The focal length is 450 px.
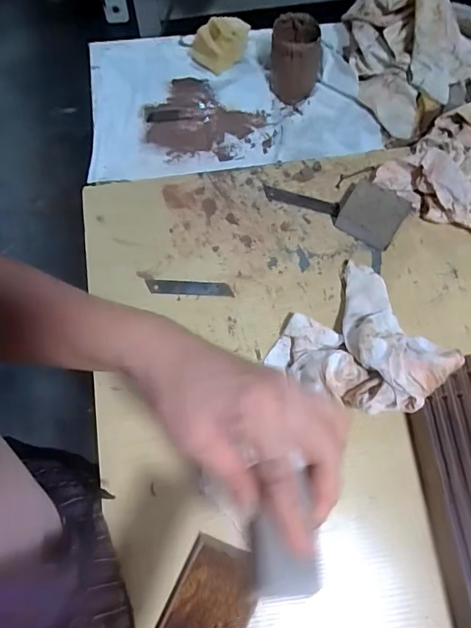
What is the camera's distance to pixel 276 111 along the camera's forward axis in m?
0.645

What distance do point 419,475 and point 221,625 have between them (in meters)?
0.270

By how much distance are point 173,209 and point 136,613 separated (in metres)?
0.434

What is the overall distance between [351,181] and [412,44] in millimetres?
188

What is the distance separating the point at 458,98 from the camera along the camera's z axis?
632 millimetres

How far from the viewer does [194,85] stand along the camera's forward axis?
0.658 m

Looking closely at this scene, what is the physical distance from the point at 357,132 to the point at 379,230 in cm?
17.5

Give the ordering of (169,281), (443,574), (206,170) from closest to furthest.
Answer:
(443,574), (169,281), (206,170)

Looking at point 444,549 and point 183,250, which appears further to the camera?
point 183,250

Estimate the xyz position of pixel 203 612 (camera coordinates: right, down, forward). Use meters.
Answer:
(-0.018, 0.167, 0.239)

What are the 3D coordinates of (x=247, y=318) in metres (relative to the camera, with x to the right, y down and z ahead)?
(0.013, 0.007, 0.517)

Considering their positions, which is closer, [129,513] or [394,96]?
[129,513]

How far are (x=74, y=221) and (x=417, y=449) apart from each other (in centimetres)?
144.3

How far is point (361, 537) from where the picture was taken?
0.429 m

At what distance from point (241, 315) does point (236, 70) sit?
14.80 inches

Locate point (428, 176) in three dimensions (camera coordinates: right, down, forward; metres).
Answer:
(0.226, -0.158, 0.548)

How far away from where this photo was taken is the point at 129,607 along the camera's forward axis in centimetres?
36.7

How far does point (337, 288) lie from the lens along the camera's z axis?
52.9cm

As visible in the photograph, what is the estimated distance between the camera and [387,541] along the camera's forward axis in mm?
423

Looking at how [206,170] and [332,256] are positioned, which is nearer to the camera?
[332,256]

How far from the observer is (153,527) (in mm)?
425

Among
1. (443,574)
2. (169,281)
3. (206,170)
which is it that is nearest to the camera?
(443,574)

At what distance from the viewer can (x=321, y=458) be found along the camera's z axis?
25.0 centimetres
